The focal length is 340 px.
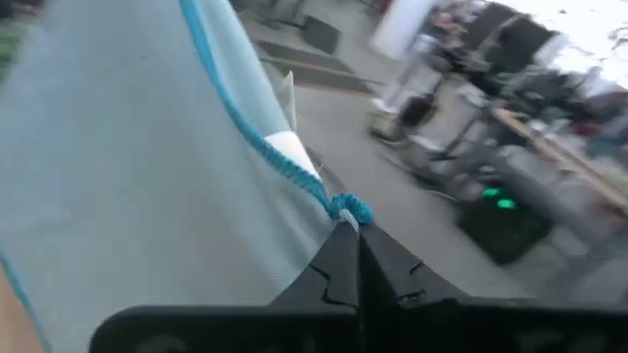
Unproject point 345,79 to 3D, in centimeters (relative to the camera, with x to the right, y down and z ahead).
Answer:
(39.1, -121.1, 430.1)

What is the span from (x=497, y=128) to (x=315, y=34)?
286.7 centimetres

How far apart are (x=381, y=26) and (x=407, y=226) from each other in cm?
295.3

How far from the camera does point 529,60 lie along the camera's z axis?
8.890 ft

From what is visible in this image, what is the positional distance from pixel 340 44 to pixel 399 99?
139.1 cm

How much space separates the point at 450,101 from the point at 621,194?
5.171 ft

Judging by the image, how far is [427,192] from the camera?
299.8cm

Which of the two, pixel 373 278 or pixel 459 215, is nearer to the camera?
pixel 373 278

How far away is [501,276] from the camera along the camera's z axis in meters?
2.485

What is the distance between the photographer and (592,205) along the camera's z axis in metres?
2.446

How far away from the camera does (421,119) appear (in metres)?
3.551

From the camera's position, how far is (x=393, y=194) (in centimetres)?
272.6

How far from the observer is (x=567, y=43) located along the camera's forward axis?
2761mm

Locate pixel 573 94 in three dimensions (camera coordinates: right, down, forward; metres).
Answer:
(2.078, -0.656, 2.710)

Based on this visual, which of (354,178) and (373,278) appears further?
(354,178)

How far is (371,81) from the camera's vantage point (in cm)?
453.0
